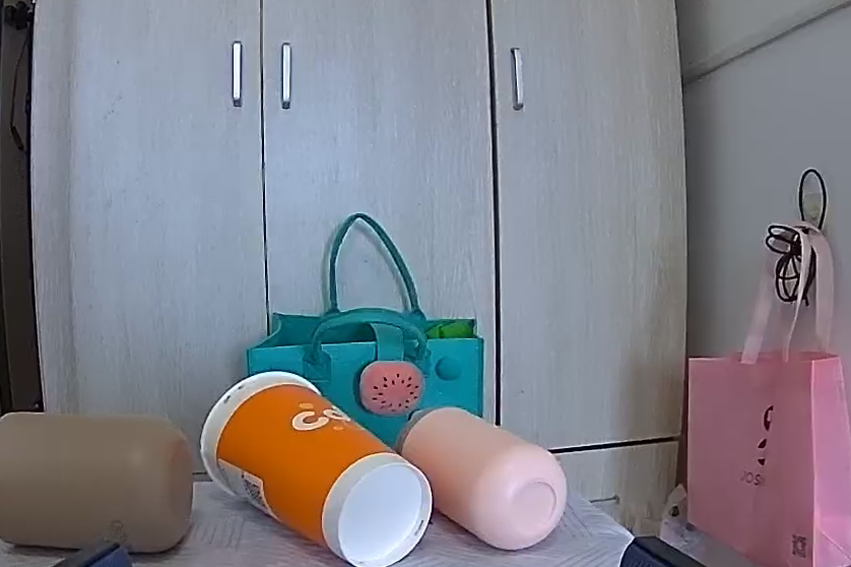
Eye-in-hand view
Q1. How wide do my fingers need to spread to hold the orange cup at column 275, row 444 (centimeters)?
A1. approx. 6.7 centimeters

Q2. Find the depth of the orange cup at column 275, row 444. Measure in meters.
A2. approx. 0.410 meters

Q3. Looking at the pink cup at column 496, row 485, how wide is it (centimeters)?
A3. approx. 5.6 centimeters

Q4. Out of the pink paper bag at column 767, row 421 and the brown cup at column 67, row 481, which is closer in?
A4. the brown cup

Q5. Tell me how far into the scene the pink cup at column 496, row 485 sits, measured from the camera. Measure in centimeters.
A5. approx. 38.8 centimeters

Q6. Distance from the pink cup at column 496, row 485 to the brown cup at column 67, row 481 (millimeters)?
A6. approx. 222 millimeters

